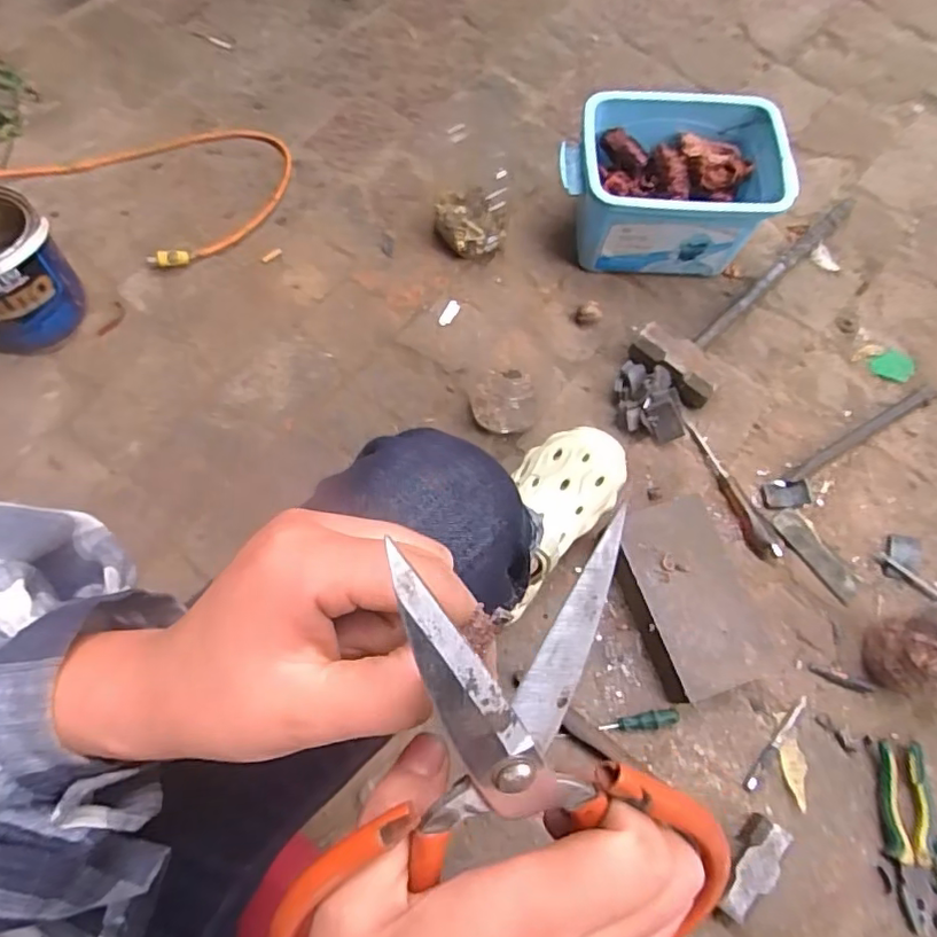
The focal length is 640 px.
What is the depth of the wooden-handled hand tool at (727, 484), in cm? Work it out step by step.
Opposite edges: (685, 426), (783, 556)
Real span across the line of sight ≈ 20.5 cm
Span in pixels = √((783 − 685)² + (556 − 426)²) = 163 px
Distance from the camera = focal length × real span ÷ span in pixels = 640 × 20.5 ÷ 163 = 80.5 cm
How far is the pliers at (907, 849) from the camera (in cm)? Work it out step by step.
Opposite edges: (898, 743), (915, 933)
Real span across the line of sight ≈ 19.7 cm
Span in pixels = √((915 − 898)² + (933 − 743)²) = 191 px
Distance from the camera = focal length × real span ÷ span in pixels = 640 × 19.7 ÷ 191 = 66.0 cm
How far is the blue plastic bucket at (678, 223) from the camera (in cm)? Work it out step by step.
Opposite edges: (561, 183), (800, 184)
Real span across the line of sight ≈ 32.4 cm
Span in pixels = √((800 − 561)² + (184 − 183)²) = 239 px
Distance from the camera = focal length × real span ÷ span in pixels = 640 × 32.4 ÷ 239 = 86.8 cm
